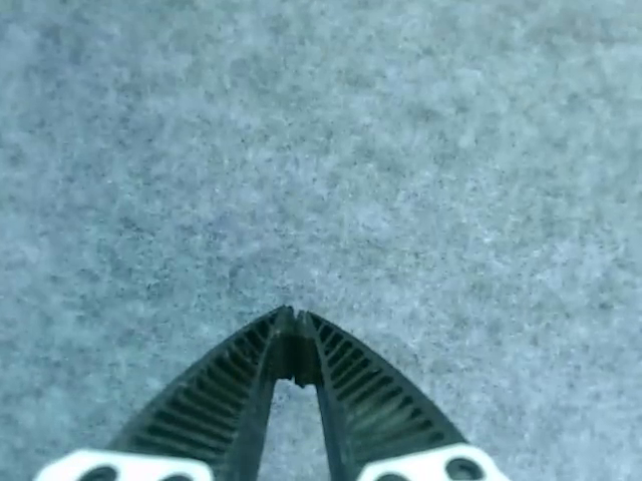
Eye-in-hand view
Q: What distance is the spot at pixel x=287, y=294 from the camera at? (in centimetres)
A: 13.5 centimetres
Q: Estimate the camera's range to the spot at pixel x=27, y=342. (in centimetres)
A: 13.2 centimetres
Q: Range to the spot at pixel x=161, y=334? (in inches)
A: 5.2 inches
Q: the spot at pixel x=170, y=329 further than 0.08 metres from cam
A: yes
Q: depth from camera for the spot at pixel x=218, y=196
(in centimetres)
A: 13.9 centimetres
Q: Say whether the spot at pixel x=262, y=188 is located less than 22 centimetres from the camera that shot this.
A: yes
